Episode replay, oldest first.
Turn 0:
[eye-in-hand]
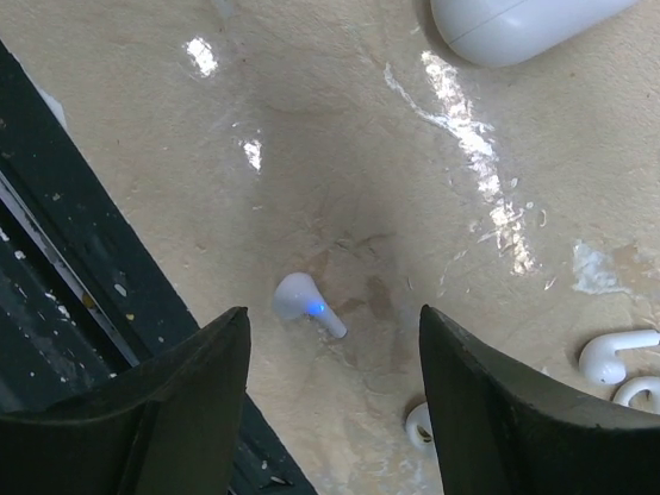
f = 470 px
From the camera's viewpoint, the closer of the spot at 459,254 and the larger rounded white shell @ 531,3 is the larger rounded white shell @ 531,3.
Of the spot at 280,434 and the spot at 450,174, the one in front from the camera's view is the spot at 450,174.
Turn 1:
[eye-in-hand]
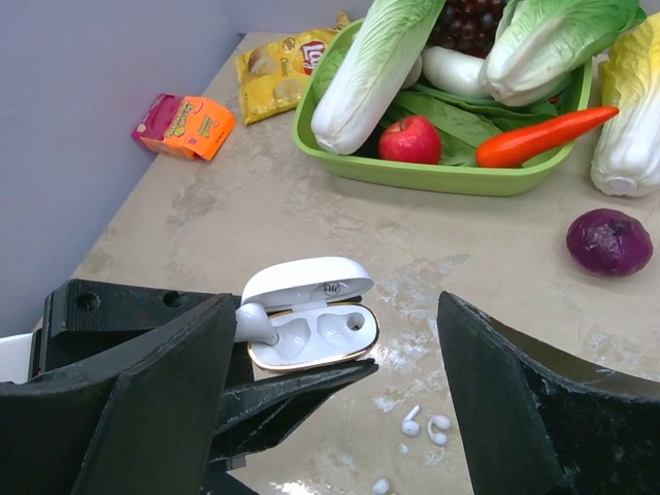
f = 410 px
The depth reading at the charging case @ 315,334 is 0.166 metres.
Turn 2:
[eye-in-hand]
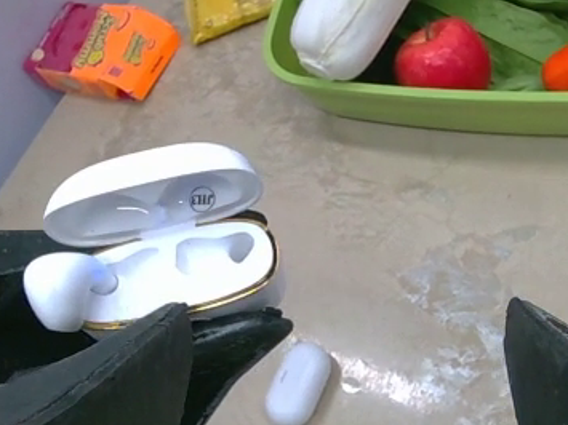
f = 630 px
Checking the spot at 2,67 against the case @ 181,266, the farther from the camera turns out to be the spot at 2,67.
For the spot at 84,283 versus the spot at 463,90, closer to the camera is the spot at 84,283.
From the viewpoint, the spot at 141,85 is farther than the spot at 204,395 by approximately 0.534 metres.
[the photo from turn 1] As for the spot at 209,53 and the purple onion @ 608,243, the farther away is the spot at 209,53.
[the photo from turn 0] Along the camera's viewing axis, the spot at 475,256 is 0.167 metres out.
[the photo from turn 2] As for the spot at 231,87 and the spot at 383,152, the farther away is the spot at 231,87.
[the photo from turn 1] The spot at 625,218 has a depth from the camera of 0.403 metres.
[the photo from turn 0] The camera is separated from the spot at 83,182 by 0.166 metres.
